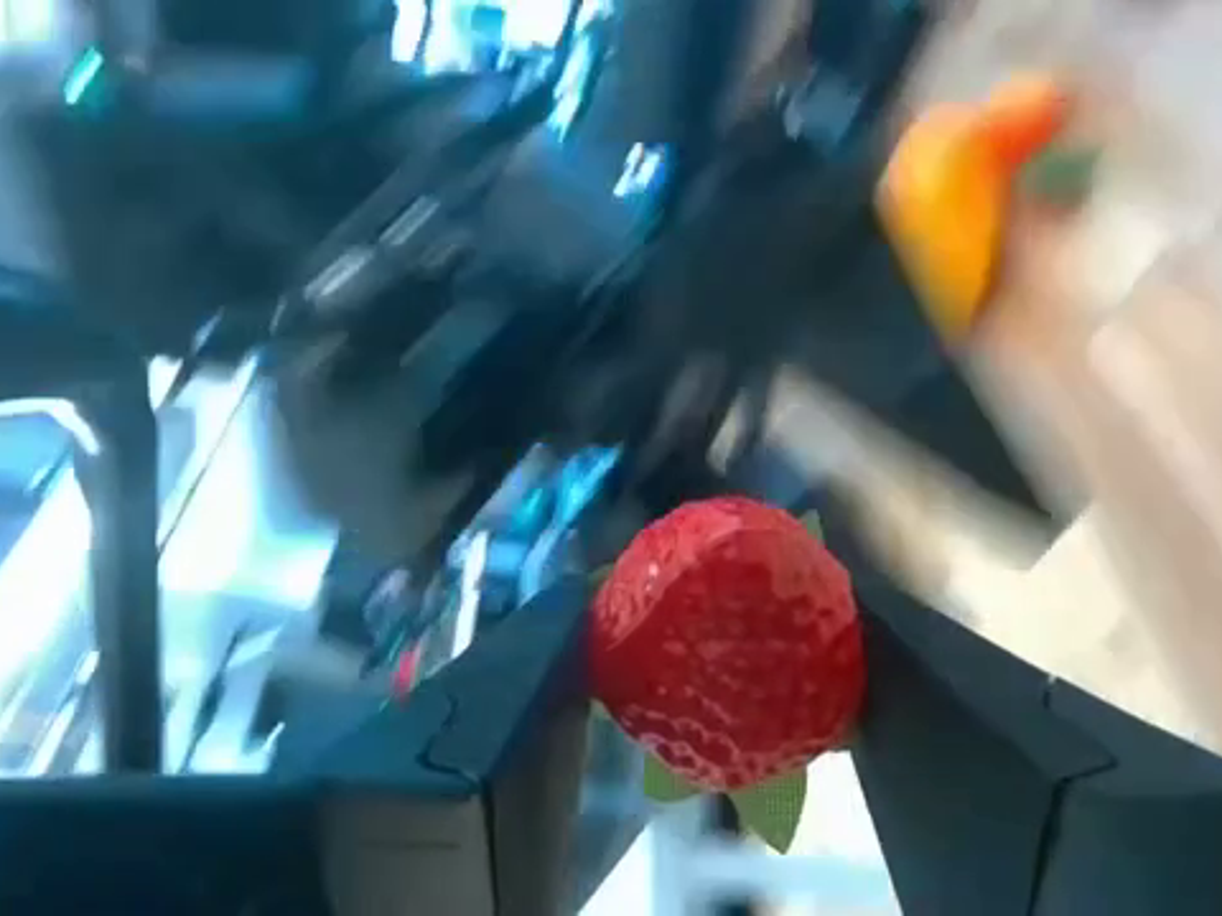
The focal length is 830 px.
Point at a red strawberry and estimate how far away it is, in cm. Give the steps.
Pixel: (726, 652)
Edges: (633, 542), (826, 749)
Apparent size = sqrt((826 - 633)^2 + (749 - 542)^2) = 283 px
Real size ≈ 3.1 cm
Distance from the camera = focal length * real size / apparent size = 830 * 3.1 / 283 = 9.1 cm
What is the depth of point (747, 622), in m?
0.09
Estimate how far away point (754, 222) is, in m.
0.15
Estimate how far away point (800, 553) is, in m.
0.09
